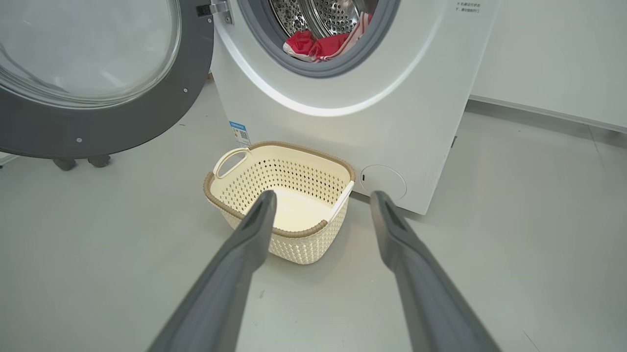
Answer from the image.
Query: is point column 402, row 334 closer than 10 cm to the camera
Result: no
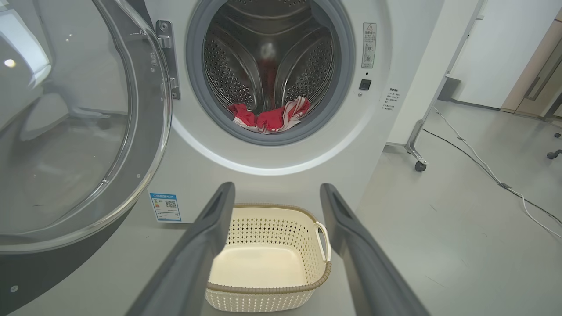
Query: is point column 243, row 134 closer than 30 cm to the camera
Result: no
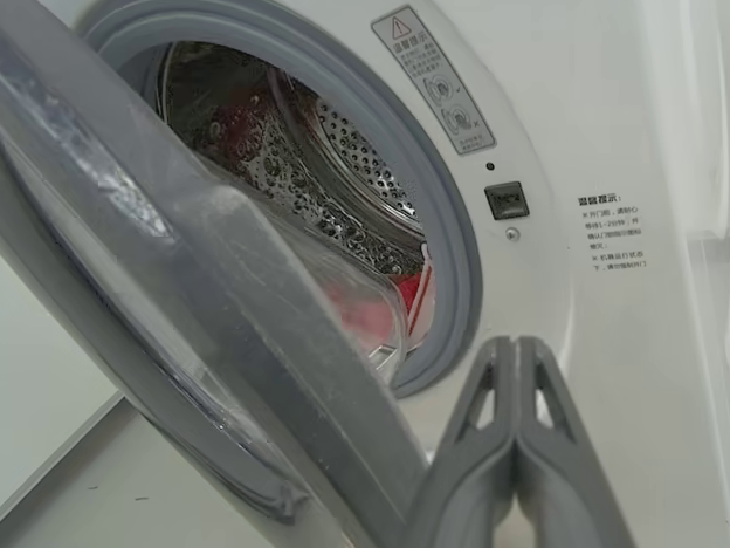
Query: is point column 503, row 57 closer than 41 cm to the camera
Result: yes
